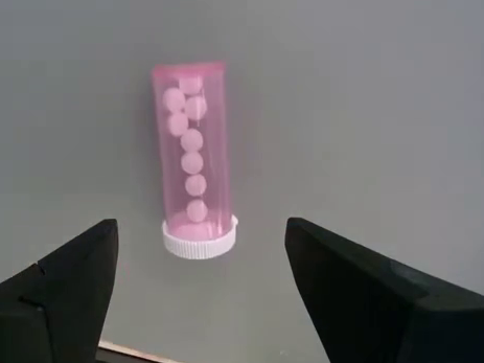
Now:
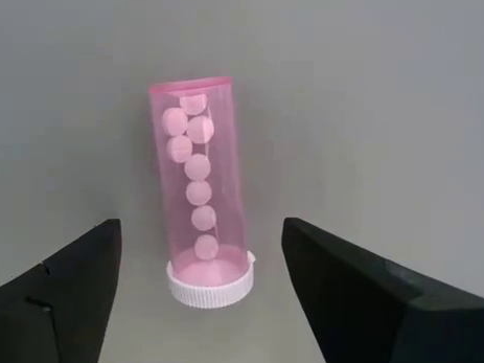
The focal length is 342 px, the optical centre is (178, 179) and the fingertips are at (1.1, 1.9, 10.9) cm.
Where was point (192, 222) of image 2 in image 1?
[186, 188]
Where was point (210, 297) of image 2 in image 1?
[198, 250]
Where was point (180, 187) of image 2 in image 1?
[176, 157]
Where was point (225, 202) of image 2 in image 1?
[214, 172]
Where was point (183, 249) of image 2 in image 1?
[177, 211]
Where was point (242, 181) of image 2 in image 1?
[231, 156]
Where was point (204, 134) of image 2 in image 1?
[198, 112]
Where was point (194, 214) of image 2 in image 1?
[187, 181]
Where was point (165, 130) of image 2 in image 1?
[165, 107]
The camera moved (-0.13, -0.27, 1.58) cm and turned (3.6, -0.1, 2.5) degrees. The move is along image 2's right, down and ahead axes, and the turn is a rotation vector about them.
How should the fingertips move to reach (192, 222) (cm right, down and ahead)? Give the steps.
Same point in image 1: (186, 188)
Lens distortion: small
Without the rotation = (186, 188) rotated by (-3.6, 0.1, -2.5) degrees = (187, 209)
Shift in y = 209 - 222 = -13 px
Pixels from centre = 209 - 179 = 30 px
Depth = (focal length × move down - pixels from centre × move ahead) / shift = (342 × (-0.27) - 30 × 1.58) / (-13) = (-92.34 - 47.4) / (-13) = -139.74 / (-13) = 10.7 cm
Right of the camera = (x - centre x) × depth / focal length = (192 - 178) × 10.7 / 342 = 0.4 cm
Down from the camera = (y - centre y) × depth / focal length = (222 - 179) × 10.7 / 342 = 1.3 cm
Offset = (right, down, depth) - fingertips = (0.4, 1.3, 10.7) - (1.1, 1.9, 10.9) = (-0.7, -0.6, -0.2) cm
Would the fingertips close on that exact spot? yes
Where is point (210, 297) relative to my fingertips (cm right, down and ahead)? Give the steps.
Same point in image 1: (198, 250)
Lens distortion: small
Without the rotation = (198, 250) rotated by (-3.6, 0.1, -2.5) degrees = (203, 272)
Shift in y = 272 - 297 = -25 px
Pixels from centre = 272 - 179 = 93 px
Depth = (focal length × move down - pixels from centre × move ahead) / shift = (342 × (-0.27) - 93 × 1.58) / (-25) = (-92.34 - 146.94) / (-25) = -239.28 / (-25) = 9.6 cm
Right of the camera = (x - centre x) × depth / focal length = (210 - 178) × 9.6 / 342 = 0.9 cm
Down from the camera = (y - centre y) × depth / focal length = (297 - 179) × 9.6 / 342 = 3.3 cm
Offset = (right, down, depth) - fingertips = (0.9, 3.3, 9.6) - (1.1, 1.9, 10.9) = (-0.2, 1.4, -1.3) cm
Would the fingertips close on that exact spot? yes
